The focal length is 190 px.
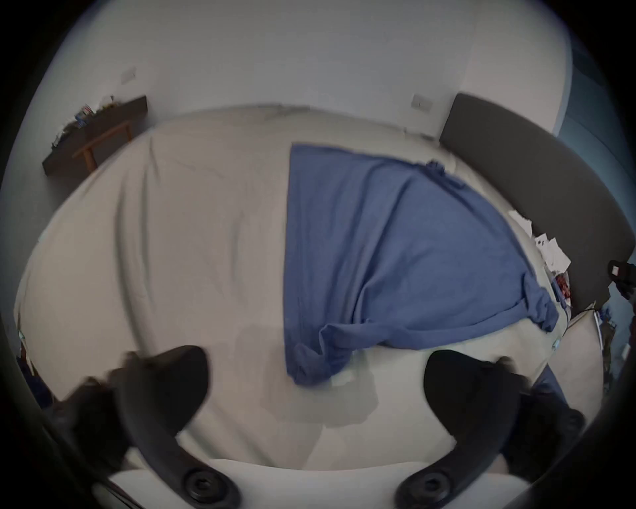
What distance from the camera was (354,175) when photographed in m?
0.375

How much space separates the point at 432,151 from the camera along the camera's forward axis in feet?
2.628

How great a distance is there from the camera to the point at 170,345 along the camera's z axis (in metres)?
0.129

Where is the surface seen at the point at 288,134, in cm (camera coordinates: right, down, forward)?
(-10.0, -40.5, 54.0)

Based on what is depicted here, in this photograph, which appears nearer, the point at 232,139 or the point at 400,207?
the point at 400,207

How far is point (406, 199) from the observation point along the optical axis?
1.139ft

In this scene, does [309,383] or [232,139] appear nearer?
[309,383]

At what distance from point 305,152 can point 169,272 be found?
41.2cm

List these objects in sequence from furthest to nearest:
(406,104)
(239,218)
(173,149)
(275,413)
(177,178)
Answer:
(406,104)
(173,149)
(177,178)
(239,218)
(275,413)

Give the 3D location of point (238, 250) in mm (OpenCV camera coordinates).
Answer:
(-97, -7, 215)

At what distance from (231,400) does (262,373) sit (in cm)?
3.8

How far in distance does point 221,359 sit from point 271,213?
0.201 metres

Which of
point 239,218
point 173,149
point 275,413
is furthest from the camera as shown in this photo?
point 173,149

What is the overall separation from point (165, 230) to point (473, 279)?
48.4 centimetres

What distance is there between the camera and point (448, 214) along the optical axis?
13.87 inches

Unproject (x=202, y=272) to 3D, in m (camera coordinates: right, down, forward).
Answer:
(-0.131, 0.019, 0.187)

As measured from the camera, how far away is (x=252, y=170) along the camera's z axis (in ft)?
1.134

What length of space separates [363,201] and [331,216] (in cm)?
8.2

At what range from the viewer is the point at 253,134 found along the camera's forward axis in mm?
513

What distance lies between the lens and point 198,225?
0.755 feet

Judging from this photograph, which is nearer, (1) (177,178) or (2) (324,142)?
(1) (177,178)

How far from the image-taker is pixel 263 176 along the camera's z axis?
13.13 inches

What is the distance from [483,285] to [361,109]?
127.9 cm
